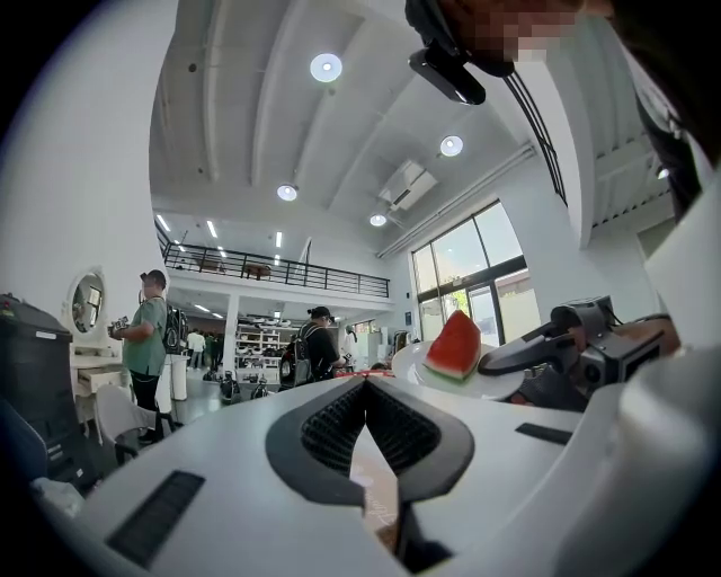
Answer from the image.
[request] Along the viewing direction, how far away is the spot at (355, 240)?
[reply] 6.8 m.
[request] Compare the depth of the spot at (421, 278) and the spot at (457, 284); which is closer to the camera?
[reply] The spot at (457, 284).
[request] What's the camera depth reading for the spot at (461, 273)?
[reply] 4.5 m.
